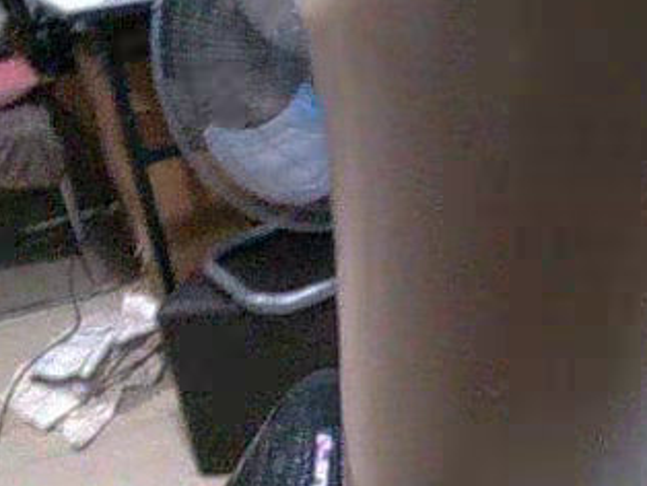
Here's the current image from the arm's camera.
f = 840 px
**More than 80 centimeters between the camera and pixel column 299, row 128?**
Yes

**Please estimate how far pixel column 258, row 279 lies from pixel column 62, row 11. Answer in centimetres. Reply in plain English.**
Going straight from pixel column 258, row 279 to pixel column 62, row 11 covers 41 centimeters.

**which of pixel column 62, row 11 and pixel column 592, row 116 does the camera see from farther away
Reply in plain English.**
Between pixel column 62, row 11 and pixel column 592, row 116, the greater distance from the camera belongs to pixel column 62, row 11.

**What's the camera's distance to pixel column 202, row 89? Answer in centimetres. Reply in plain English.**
The depth at pixel column 202, row 89 is 100 centimeters.

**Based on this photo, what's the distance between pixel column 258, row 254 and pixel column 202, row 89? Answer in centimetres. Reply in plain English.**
The distance from pixel column 258, row 254 to pixel column 202, row 89 is 25 centimeters.

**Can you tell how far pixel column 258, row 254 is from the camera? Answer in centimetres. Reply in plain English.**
The depth of pixel column 258, row 254 is 116 centimeters.

